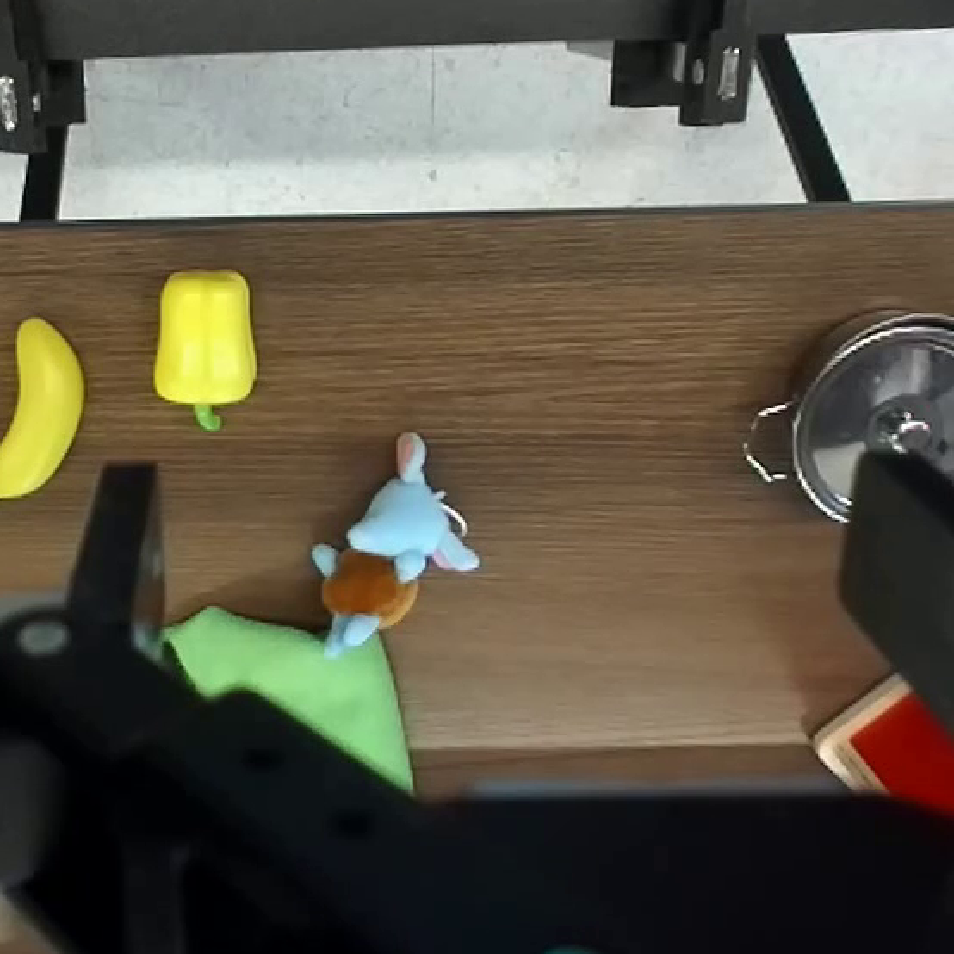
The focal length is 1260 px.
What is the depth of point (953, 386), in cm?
55.0
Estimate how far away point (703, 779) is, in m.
0.678
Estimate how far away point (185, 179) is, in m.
1.222
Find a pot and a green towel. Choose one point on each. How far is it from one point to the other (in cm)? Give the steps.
Pot: pixel (904, 377), depth ≈ 55.6 cm
Green towel: pixel (238, 653), depth ≈ 61.9 cm
Offset across the image ≈ 32.6 cm
Depth offset = 61.9 - 55.6 = 6.3 cm
Total distance = sqrt(offset across the image^2 + depth offset^2) = sqrt(32.6^2 + 6.3^2) = 33.2 cm
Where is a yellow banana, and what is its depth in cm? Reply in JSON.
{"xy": [47, 408], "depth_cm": 57.1}
